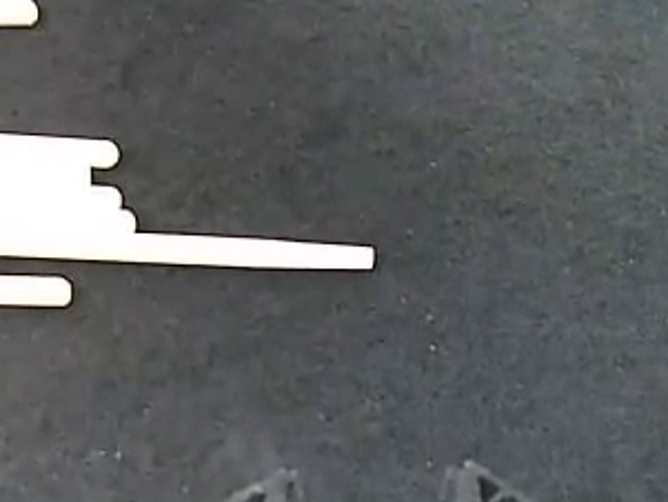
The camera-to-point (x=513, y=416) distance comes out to 23.0 cm.
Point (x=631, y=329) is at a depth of 24.2 cm.
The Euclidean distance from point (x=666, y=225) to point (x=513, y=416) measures 6.7 cm.
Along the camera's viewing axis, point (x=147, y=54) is 25.8 cm out.
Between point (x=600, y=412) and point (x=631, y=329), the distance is 2.3 cm.
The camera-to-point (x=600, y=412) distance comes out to 23.3 cm.
